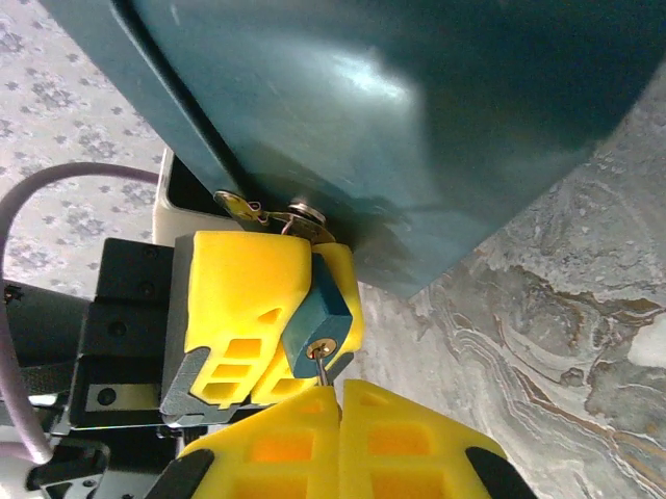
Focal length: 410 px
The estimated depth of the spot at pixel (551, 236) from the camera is 162 mm.
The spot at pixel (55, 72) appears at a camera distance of 565 mm.
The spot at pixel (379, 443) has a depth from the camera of 72 mm.
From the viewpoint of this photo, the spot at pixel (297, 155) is 82 mm away.
